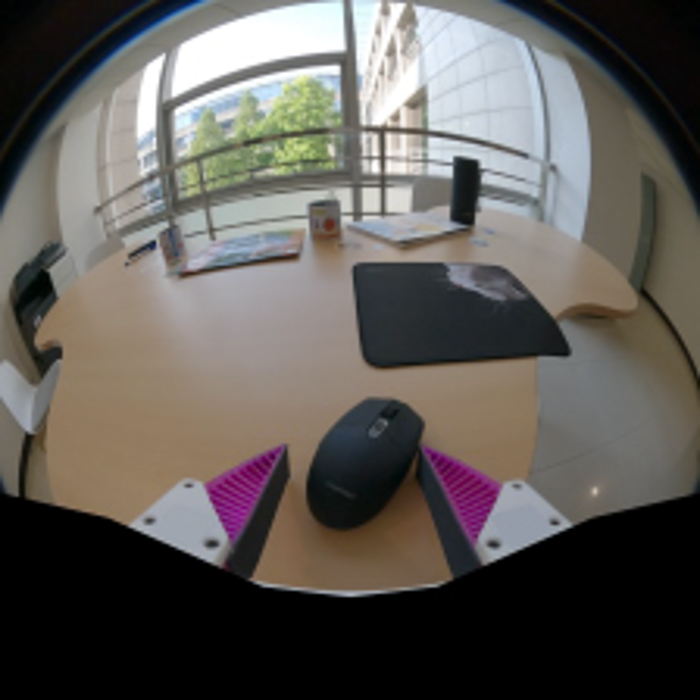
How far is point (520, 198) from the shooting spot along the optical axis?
1.598m

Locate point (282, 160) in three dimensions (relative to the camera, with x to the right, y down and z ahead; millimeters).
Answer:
(-465, -1295, 1510)

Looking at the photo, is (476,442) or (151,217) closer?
(476,442)

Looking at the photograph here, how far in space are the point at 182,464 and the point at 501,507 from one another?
23.5 cm

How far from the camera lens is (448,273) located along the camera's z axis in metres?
0.427

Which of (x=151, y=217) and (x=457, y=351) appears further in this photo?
(x=151, y=217)

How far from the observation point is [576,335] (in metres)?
0.303

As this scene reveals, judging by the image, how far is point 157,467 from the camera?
0.183 meters

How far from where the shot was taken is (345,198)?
1698mm

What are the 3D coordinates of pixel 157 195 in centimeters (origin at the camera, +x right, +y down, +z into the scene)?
(-161.2, -128.7, 155.3)

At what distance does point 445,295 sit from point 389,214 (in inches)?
63.89

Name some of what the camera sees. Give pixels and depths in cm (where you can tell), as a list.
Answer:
- small box (323, 220): 52.7 cm
- black computer mouse (364, 457)
- black mouse mat (448, 310): 34.2 cm
- wooden desk (189, 360): 29.0 cm

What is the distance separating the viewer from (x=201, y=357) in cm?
29.3

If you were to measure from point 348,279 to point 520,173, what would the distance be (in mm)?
2122

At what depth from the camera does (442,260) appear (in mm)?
472

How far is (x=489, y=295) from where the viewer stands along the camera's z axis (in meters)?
0.374

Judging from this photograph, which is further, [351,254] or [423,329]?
[351,254]

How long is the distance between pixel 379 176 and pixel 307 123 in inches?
25.67
